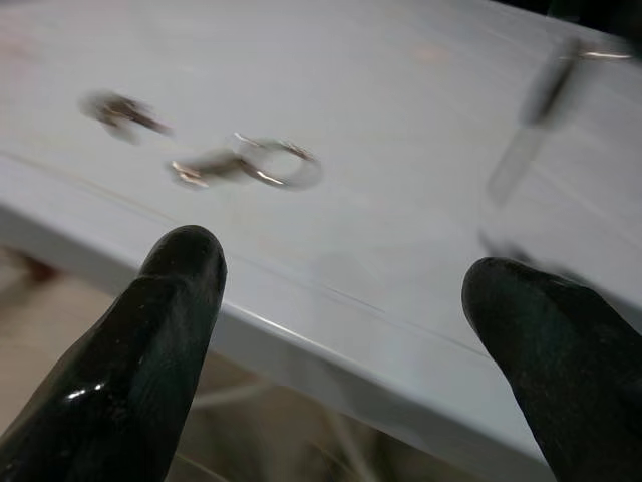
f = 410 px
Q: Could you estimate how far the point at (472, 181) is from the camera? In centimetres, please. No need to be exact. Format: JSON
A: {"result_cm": 27}
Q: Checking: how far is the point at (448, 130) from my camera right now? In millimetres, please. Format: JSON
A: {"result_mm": 313}
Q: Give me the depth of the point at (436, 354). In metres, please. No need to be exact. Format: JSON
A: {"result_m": 0.17}
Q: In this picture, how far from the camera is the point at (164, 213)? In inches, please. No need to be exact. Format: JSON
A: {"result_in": 8}
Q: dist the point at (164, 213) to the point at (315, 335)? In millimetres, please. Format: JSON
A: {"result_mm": 103}
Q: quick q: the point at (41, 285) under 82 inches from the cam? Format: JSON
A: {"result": true}
